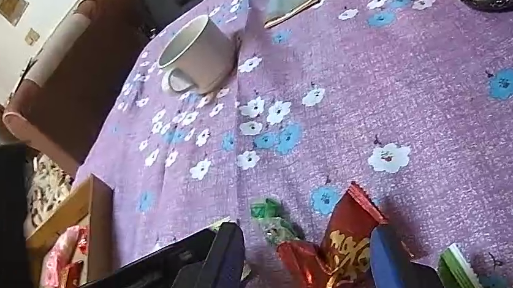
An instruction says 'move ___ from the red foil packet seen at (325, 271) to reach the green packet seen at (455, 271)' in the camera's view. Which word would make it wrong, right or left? Left
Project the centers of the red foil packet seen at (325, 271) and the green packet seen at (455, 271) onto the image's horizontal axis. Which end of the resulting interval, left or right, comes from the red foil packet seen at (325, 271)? Left
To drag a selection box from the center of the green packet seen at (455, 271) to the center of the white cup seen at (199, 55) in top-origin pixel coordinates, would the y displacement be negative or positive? Negative
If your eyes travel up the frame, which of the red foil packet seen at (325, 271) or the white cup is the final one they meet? The white cup
